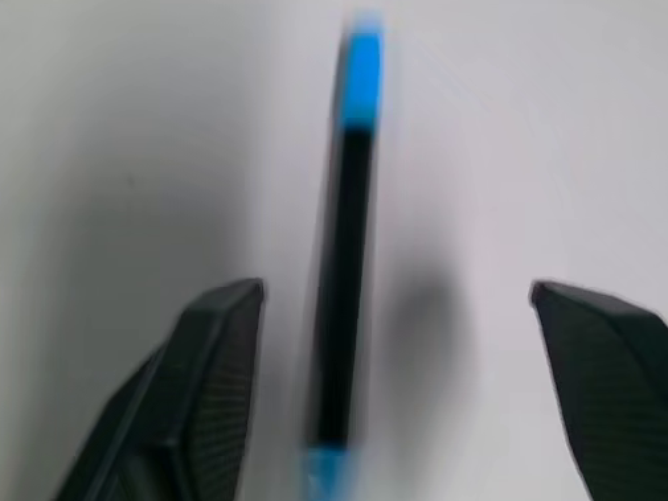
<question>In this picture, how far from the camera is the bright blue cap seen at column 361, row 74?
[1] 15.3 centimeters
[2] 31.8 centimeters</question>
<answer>1</answer>
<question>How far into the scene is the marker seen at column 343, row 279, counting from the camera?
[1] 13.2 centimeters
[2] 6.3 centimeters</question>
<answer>1</answer>
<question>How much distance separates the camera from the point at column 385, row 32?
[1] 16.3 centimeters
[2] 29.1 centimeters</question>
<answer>1</answer>
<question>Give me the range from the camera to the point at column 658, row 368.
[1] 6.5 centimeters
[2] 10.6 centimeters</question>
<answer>1</answer>
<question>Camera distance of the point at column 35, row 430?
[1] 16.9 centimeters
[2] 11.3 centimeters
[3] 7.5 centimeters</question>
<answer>2</answer>
